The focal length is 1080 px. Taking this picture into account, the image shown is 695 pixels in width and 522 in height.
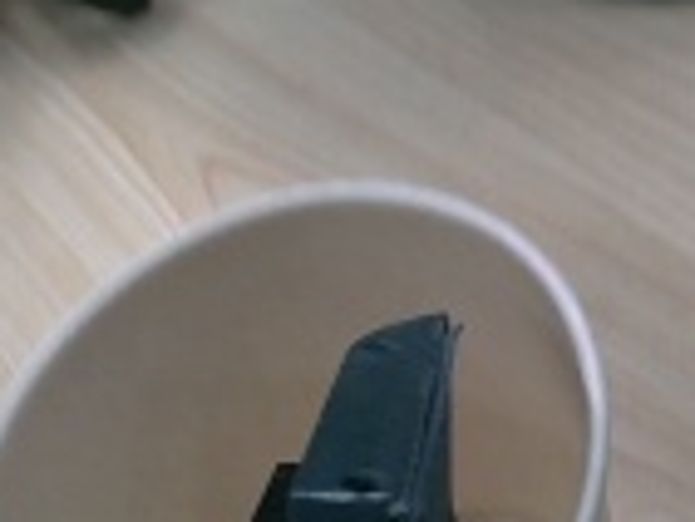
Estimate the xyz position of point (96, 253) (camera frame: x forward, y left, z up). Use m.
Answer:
(0.286, 0.062, 0.001)

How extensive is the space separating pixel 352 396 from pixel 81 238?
0.217 meters

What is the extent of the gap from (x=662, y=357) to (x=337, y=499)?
0.471 ft

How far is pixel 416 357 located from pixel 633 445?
114 millimetres

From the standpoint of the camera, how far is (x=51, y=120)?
33.0 cm

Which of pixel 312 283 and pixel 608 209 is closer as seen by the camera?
pixel 312 283

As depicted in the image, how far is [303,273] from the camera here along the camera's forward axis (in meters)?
0.145

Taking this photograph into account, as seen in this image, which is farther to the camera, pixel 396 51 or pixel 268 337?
pixel 396 51

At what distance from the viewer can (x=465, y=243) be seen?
127 millimetres

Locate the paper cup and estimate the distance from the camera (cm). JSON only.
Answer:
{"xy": [199, 425], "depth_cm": 15.5}

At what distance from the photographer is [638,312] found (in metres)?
0.210

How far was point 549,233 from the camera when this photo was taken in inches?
9.13

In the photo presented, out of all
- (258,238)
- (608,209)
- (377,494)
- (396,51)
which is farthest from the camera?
(396,51)

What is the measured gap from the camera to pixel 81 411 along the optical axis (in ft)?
0.468

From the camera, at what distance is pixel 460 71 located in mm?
278

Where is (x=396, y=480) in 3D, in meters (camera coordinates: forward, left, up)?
(0.074, -0.004, -0.015)

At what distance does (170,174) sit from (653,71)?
0.421 feet

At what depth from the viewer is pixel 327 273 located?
0.144 m
